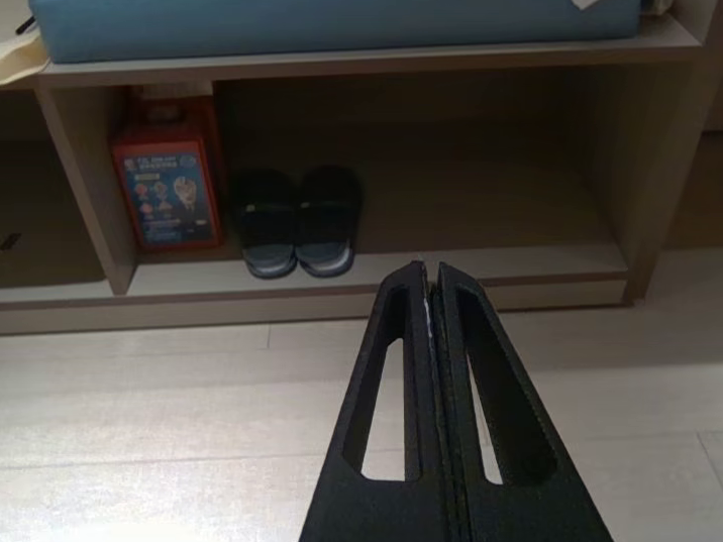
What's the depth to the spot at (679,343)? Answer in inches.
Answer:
39.3 in
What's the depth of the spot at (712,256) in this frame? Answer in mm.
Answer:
1145 mm
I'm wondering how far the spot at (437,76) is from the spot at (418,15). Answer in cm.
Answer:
55.8 cm
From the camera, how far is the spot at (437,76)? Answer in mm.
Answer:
1325 mm
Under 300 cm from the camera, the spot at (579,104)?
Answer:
yep
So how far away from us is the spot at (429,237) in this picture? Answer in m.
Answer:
1.096 m
